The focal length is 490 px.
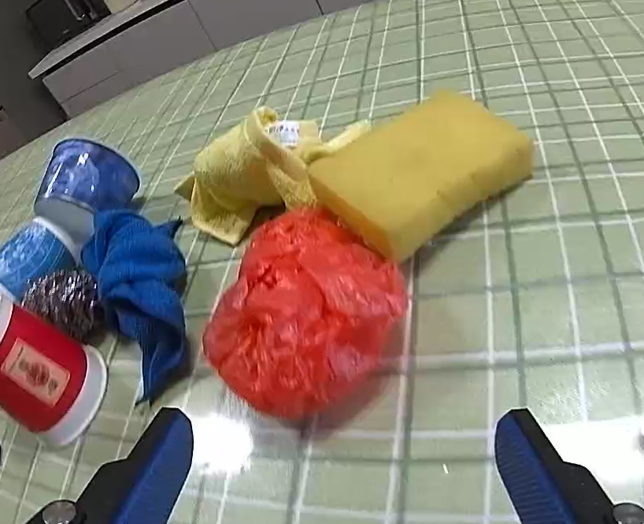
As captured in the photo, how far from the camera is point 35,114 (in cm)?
195.5

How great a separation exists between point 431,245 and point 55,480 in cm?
24.7

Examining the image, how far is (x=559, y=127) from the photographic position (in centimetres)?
25.5

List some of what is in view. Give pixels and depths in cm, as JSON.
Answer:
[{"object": "yellow cloth", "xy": [242, 168], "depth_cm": 25.7}, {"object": "yellow sponge", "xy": [423, 168], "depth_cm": 22.3}, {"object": "steel scourer", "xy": [64, 299], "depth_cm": 26.9}, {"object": "crumpled red plastic bag", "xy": [309, 308], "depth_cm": 17.8}, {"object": "green checked tablecloth", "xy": [612, 232], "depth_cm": 19.8}]

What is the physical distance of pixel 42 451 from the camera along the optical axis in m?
0.245

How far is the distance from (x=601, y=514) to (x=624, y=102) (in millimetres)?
272

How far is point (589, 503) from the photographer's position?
0.232 feet

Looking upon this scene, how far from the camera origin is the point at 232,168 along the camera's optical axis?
0.259 m

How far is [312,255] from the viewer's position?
0.648ft

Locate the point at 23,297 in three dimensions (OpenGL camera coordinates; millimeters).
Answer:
(-202, -21, -282)

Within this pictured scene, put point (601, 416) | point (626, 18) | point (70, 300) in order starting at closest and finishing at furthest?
point (601, 416) < point (70, 300) < point (626, 18)

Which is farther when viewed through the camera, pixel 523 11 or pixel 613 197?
pixel 523 11

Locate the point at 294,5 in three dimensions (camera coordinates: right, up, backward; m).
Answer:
(-0.103, 0.882, -1.503)

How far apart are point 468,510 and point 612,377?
0.075 meters

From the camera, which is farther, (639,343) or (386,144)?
(386,144)

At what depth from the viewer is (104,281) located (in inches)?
9.68

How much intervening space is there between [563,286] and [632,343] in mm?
41

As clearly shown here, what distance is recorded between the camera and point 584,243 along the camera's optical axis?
0.202m
